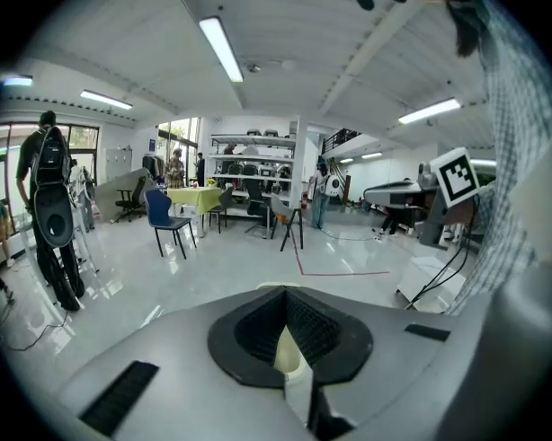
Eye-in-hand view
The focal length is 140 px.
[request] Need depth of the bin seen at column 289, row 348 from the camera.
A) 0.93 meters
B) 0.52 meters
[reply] B)
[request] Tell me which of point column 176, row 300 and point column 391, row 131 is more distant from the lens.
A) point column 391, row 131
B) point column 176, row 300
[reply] A)
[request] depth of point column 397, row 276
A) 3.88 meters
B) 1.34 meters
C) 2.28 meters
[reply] B)
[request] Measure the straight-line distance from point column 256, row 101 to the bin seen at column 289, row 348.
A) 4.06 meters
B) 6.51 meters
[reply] A)
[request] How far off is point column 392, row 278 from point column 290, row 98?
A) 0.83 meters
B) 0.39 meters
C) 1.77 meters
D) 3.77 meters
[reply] D)
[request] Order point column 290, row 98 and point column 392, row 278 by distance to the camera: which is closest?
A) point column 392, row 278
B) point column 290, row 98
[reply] A)
